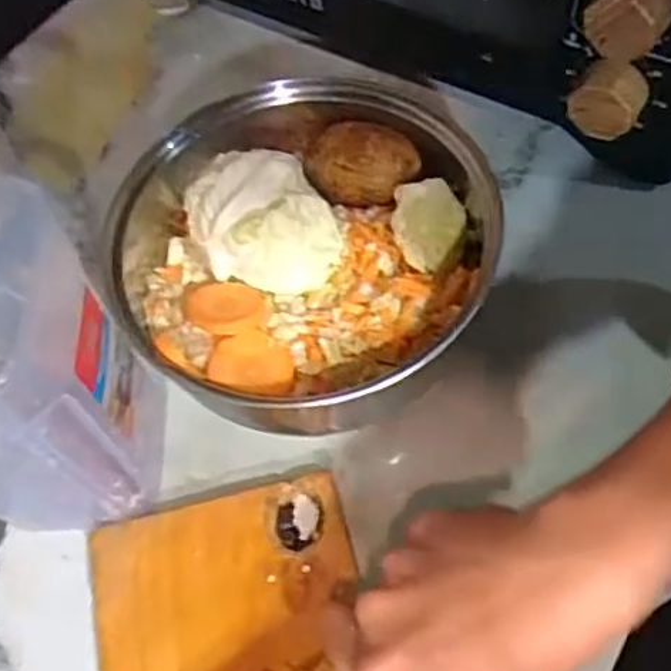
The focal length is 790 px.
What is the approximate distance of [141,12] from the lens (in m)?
0.626

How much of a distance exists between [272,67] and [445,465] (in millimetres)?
336

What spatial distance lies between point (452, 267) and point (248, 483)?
16.5 centimetres

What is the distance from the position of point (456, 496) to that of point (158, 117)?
0.359m

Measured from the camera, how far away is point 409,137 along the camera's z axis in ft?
1.479

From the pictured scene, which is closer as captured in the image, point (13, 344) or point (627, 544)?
point (627, 544)

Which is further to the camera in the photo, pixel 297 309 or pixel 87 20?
pixel 87 20

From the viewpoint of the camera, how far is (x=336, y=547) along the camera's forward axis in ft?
1.337

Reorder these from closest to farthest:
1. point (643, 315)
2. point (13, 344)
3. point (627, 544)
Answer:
point (627, 544)
point (13, 344)
point (643, 315)

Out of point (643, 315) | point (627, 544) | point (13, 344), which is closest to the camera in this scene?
point (627, 544)

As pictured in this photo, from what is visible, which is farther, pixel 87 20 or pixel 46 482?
pixel 87 20

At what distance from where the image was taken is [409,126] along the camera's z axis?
448 millimetres

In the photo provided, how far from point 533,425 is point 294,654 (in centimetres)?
17.2

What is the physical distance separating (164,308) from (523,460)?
21.5 centimetres

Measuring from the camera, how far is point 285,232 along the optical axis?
1.353 ft

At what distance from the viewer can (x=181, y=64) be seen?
61.1 cm

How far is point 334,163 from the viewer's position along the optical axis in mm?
443

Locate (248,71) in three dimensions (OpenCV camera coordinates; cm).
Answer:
(-6.5, -19.8, 59.6)

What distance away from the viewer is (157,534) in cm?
41.7

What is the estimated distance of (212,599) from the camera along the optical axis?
40.0cm

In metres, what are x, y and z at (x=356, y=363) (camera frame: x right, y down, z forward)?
(0.011, 0.015, 0.414)

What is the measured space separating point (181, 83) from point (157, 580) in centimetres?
37.4

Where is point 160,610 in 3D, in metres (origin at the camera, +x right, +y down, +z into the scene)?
(-0.086, 0.136, 0.397)
